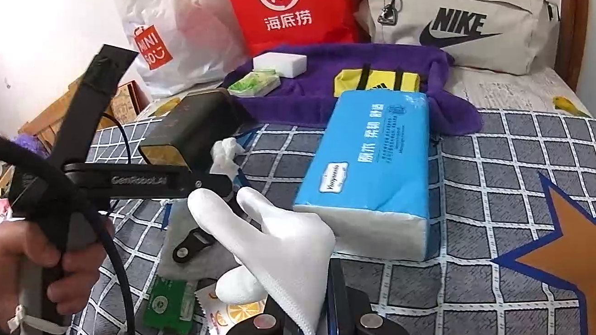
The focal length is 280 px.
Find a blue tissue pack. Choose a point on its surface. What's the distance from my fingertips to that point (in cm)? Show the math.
Where the fingertips would meet: at (320, 272), depth ≈ 12.9 cm
Blue tissue pack: at (366, 182), depth ≈ 17.9 cm
Forward = object depth - fingertip depth = 17.9 - 12.9 = 5.0 cm
Right of the fingertips ≈ 3.0 cm
Down from the fingertips ≈ -4.5 cm
Distance = sqrt(forward^2 + right^2 + down^2) = sqrt(5.0^2 + 3.0^2 + (-4.5)^2) = 7.4 cm
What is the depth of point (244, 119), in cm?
37.2
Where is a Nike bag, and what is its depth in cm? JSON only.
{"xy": [490, 19], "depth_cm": 32.3}
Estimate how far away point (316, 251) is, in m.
0.113
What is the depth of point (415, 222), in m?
0.162
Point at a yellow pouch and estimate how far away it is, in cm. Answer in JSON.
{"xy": [363, 79], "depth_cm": 34.9}
